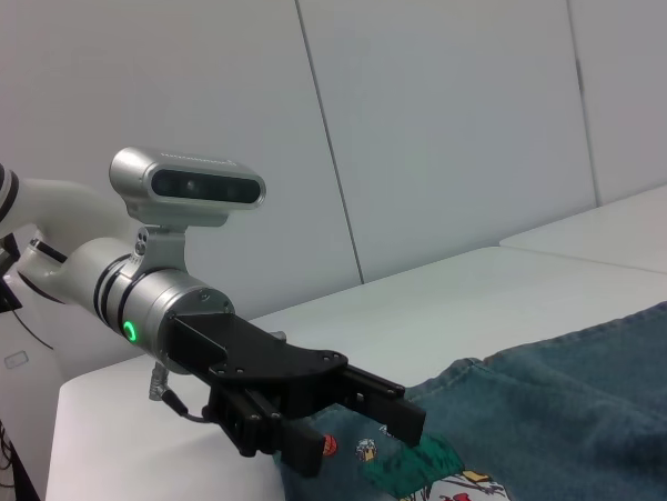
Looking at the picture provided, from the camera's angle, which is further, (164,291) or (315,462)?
(164,291)

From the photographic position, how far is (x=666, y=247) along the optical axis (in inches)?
29.50

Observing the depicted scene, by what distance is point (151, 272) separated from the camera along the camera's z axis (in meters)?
0.439

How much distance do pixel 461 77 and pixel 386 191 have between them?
0.611ft

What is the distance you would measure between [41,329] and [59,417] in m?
0.167

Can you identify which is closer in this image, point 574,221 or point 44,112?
point 44,112

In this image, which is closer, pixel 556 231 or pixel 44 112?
pixel 44 112

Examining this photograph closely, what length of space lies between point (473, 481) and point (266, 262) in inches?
21.58

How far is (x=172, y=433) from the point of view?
1.846 ft

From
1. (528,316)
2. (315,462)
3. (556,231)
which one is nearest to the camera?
(315,462)

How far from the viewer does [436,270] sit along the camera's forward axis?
2.942 feet

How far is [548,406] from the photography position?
409mm

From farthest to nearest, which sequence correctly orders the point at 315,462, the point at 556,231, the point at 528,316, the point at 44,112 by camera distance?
1. the point at 556,231
2. the point at 44,112
3. the point at 528,316
4. the point at 315,462

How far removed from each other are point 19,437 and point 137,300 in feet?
2.401

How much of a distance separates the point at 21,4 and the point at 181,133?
21.6 cm

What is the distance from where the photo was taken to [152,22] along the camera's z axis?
79.2 centimetres

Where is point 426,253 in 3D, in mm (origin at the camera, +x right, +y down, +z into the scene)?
(132, 5, 951)

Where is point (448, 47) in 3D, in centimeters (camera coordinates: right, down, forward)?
(15.5, -27.4, 90.9)

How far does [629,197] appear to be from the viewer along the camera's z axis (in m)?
1.038

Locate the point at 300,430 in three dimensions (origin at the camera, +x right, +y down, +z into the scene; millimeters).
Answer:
(-14, 78, 292)

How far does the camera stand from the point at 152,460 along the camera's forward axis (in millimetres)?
522

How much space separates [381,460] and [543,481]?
4.06 inches

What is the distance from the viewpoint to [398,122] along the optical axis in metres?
0.906
